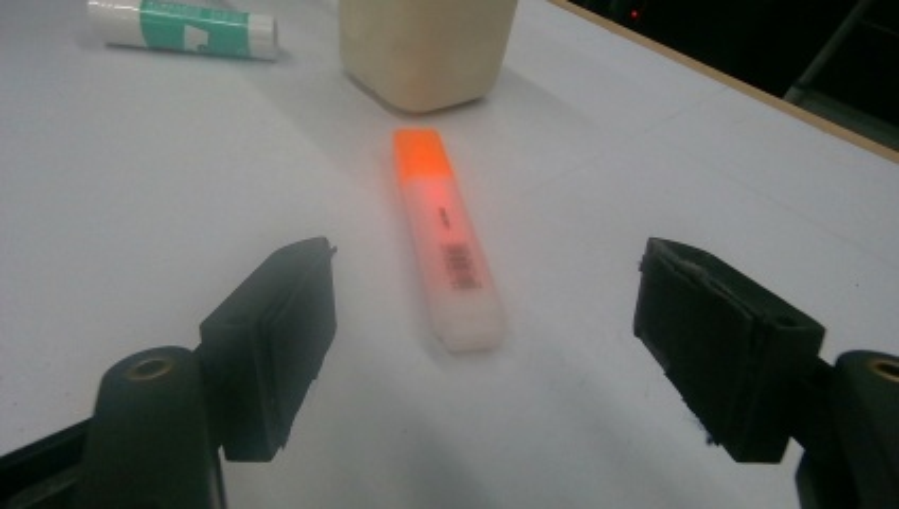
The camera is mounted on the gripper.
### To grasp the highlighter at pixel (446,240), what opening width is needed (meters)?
0.024 m

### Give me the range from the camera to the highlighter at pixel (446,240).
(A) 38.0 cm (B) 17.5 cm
(B)

